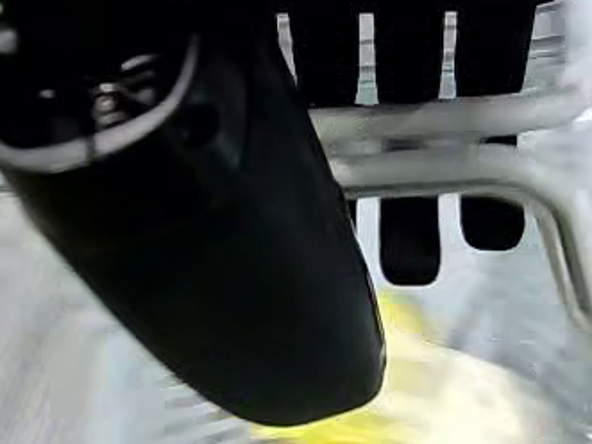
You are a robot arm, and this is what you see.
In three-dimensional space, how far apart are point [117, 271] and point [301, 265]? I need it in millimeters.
23
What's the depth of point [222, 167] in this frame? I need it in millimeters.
60
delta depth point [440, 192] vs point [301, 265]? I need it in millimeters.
32
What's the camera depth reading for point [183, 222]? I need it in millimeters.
63
